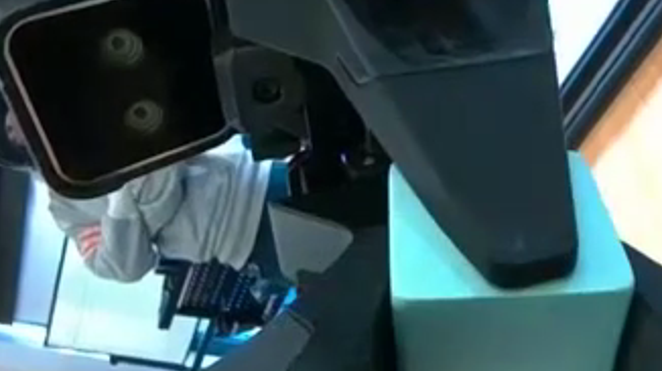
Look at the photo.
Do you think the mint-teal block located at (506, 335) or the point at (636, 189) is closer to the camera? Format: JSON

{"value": "mint-teal block located at (506, 335)"}

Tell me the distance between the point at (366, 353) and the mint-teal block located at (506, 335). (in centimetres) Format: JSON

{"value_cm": 2.5}

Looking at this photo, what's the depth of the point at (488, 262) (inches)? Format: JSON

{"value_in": 3.2}

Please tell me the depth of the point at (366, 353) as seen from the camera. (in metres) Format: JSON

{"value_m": 0.068}

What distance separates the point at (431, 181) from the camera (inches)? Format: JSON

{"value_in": 3.6}

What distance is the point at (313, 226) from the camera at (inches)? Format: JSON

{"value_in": 6.9}

